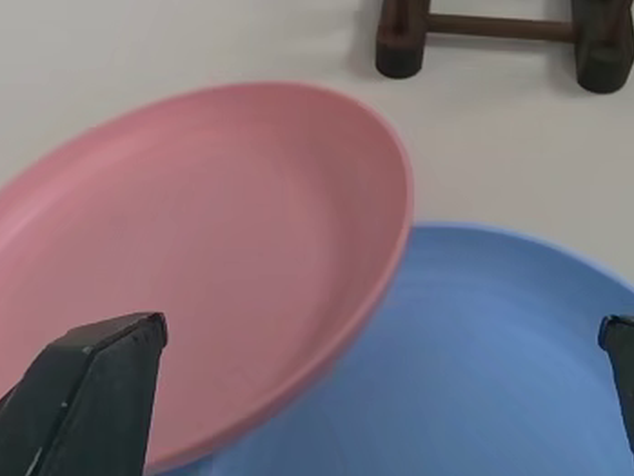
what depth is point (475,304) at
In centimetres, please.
about 25.0cm

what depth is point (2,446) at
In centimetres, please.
about 6.6cm

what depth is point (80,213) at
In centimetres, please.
about 29.1cm

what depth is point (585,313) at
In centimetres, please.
about 24.2cm

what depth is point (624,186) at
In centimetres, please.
about 28.6cm

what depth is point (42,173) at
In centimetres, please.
about 29.9cm

